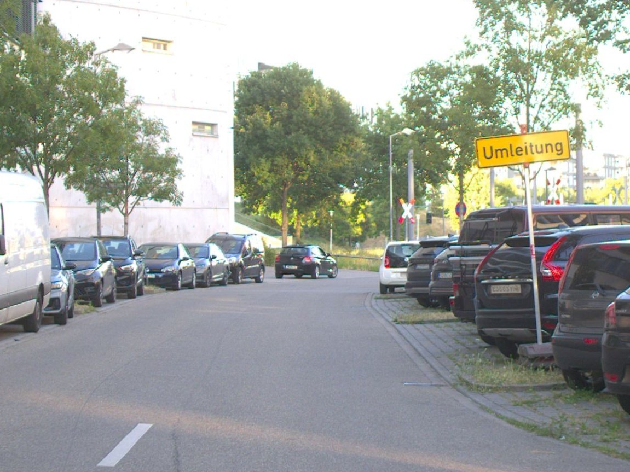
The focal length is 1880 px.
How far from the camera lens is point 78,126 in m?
37.4

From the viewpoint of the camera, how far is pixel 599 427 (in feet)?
51.0

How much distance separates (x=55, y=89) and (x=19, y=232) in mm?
10459

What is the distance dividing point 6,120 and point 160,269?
63.1ft

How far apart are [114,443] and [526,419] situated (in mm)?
4148

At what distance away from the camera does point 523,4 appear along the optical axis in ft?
119

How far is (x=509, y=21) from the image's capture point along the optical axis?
118 ft

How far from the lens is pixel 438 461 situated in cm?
1324

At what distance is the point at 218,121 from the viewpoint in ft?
252

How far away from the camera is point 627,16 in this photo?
2173cm

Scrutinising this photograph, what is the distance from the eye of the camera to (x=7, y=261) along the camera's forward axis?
26402 millimetres

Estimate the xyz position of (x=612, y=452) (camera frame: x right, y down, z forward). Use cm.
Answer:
(223, 161, 1411)

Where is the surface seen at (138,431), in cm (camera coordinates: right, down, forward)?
(-143, 158, 1522)

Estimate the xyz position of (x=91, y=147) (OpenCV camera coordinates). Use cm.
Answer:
(-466, -184, 3904)

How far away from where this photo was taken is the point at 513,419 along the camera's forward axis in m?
16.9

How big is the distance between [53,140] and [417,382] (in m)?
18.0

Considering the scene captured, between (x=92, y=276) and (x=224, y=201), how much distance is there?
40.7 meters

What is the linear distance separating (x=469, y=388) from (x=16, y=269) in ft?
29.1
